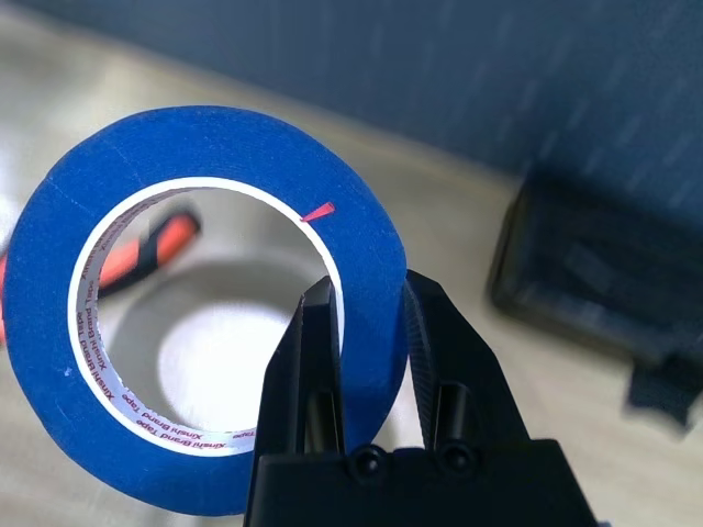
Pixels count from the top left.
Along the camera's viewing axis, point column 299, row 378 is 90 millimeters out.
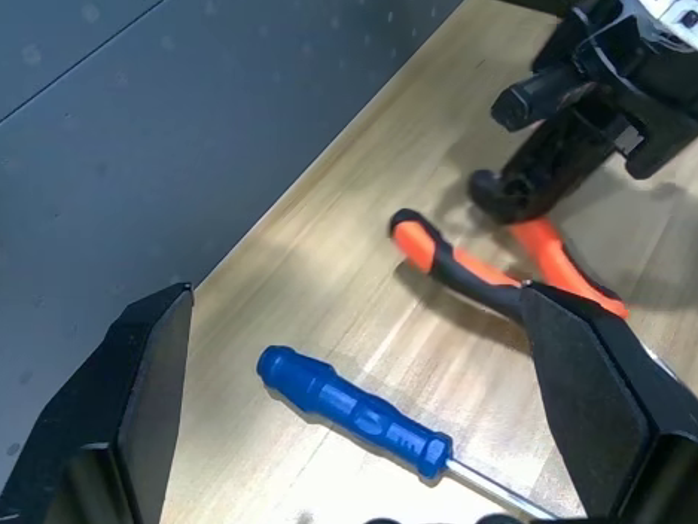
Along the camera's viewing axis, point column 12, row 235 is 201 millimeters out.
